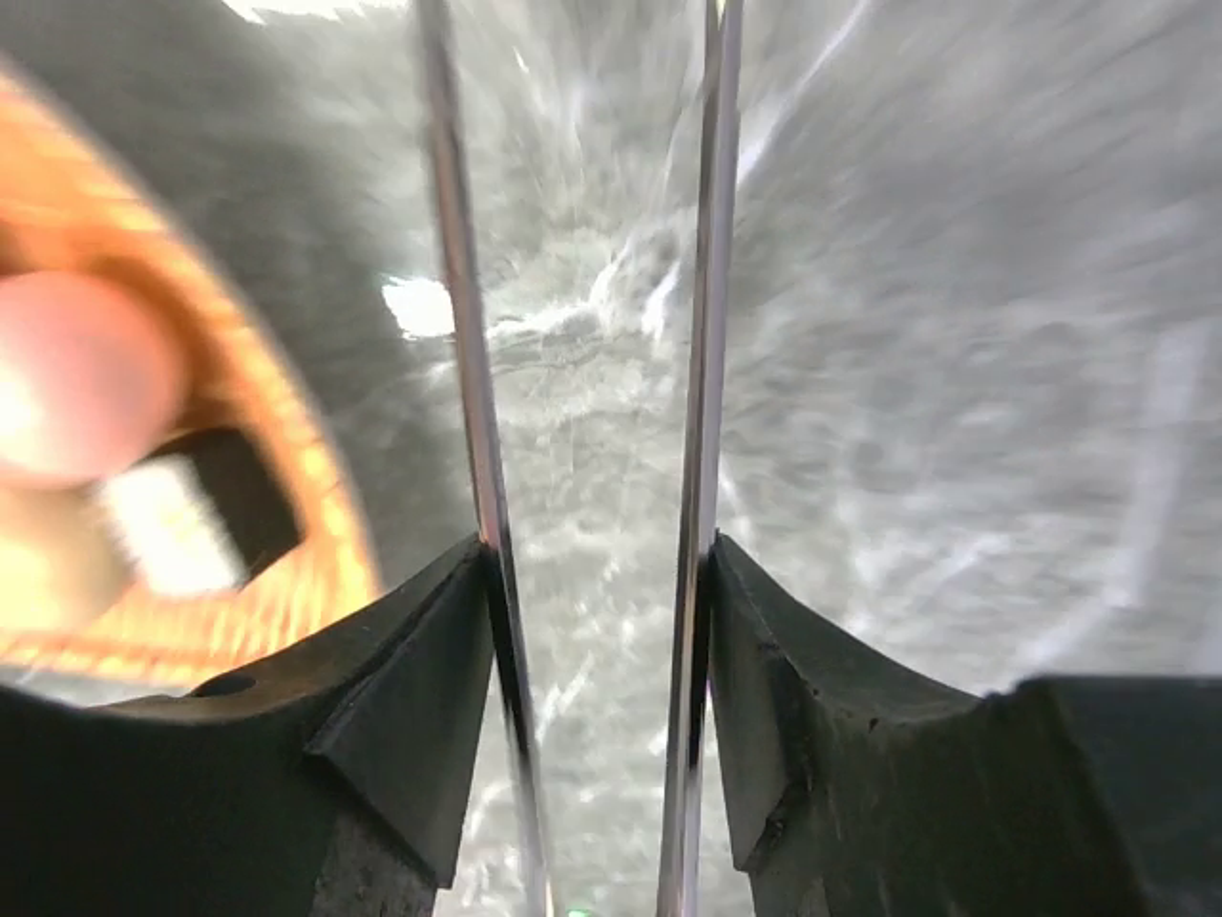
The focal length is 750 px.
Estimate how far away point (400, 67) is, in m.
0.17
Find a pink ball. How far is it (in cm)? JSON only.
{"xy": [90, 363], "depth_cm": 16.1}
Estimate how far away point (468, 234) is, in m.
0.19
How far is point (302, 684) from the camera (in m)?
0.07
